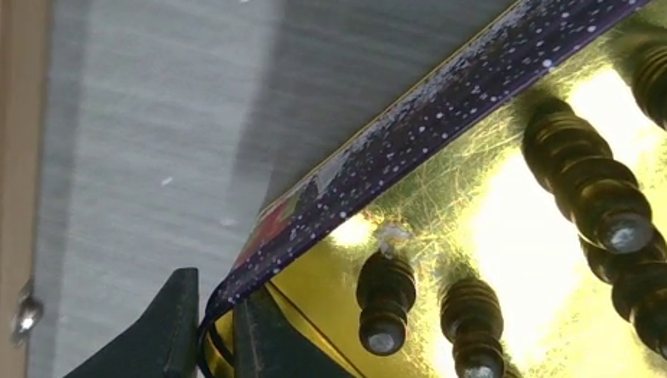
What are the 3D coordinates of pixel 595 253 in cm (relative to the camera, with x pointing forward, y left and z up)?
(15.5, -5.9, -1.5)

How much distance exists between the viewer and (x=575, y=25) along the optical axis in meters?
0.103

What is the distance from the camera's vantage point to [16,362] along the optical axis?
0.204 meters

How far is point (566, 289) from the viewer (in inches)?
6.74

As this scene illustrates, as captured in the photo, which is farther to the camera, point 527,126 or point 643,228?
point 527,126

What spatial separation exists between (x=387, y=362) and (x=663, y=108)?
93 millimetres

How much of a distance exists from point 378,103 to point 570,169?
0.159 feet

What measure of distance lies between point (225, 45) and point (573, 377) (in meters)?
0.130

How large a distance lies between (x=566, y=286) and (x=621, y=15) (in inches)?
3.60

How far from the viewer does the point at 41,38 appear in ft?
0.506

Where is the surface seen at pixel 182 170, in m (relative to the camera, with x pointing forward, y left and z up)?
(0.175, 0.043, 0.005)

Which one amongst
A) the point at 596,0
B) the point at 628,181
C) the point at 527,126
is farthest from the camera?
the point at 527,126

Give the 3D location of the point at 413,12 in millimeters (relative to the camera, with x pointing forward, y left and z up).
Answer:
(151, -18, 41)

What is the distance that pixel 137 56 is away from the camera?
16.0 centimetres

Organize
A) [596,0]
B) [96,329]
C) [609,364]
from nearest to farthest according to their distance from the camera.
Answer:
[596,0] → [609,364] → [96,329]

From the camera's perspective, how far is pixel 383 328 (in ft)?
0.481

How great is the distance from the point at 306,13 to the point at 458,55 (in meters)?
0.037

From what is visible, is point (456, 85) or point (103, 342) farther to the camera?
point (103, 342)

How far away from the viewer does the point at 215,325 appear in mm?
127

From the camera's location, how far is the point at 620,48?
14.6 cm

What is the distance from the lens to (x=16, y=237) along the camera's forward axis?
0.573 ft
